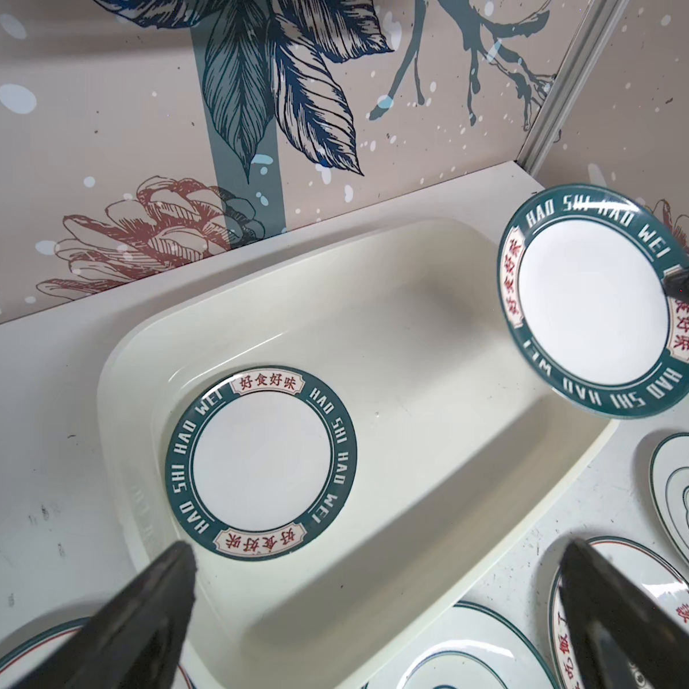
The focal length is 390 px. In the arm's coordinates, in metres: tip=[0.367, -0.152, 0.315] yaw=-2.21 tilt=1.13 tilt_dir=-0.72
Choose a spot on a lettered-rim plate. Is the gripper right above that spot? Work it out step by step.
Lettered-rim plate: pixel (239, 544)
Going straight down, the gripper lands at: (315, 630)
Offset right in the image ~ -0.073 m
Offset up in the image ~ 0.058 m
Image right, in the arm's axes = (cos(yaw), sin(yaw)) = (cos(-2.21), sin(-2.21)) = (-0.597, -0.803)
Image up, in the arm's axes = (-sin(yaw), cos(yaw)) = (0.803, -0.597)
Move = offset right * image right + offset up * image up = -0.073 * (-0.597, -0.803) + 0.058 * (0.803, -0.597) = (0.090, 0.024) m
New position = tip + move = (0.367, -0.152) + (0.090, 0.024) = (0.457, -0.128) m
Distance to move = sqrt(0.090**2 + 0.024**2) = 0.093 m
Lined up (within 0.02 m)? 0.093 >= 0.02, so no
